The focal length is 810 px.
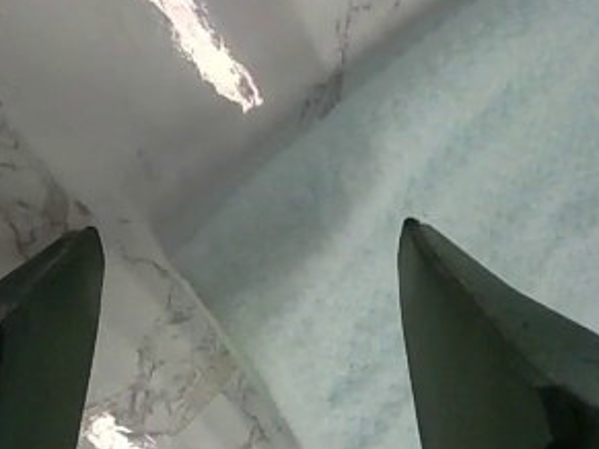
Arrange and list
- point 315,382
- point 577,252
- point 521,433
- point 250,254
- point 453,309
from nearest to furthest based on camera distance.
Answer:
point 521,433, point 453,309, point 250,254, point 315,382, point 577,252

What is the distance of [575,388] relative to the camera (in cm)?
8.1

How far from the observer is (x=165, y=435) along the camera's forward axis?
0.18 metres

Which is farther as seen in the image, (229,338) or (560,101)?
(560,101)

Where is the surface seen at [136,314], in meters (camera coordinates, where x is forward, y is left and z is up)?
(0.165, 0.033, -0.018)

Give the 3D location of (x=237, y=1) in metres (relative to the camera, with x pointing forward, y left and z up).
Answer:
(0.147, 0.011, 0.042)

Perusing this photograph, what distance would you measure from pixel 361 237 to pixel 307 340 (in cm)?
2.7

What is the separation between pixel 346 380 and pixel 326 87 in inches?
2.94

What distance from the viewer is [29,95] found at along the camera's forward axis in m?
0.13

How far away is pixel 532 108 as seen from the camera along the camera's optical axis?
198 millimetres

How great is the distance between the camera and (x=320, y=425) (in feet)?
0.67

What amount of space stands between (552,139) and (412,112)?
0.05 m

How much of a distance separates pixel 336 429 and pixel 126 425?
2.22 inches

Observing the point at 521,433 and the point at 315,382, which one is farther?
the point at 315,382

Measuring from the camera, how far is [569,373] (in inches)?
3.40

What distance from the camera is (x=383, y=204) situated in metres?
0.18

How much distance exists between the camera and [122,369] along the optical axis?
16.9 centimetres

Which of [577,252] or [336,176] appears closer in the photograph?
[336,176]

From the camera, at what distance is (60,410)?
0.12 m

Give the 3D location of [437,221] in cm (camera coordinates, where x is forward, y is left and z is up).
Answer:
(19.7, -3.3, 0.1)

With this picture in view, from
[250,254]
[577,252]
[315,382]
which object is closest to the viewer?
[250,254]

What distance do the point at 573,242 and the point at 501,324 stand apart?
5.44 inches

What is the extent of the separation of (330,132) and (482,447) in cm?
8.5
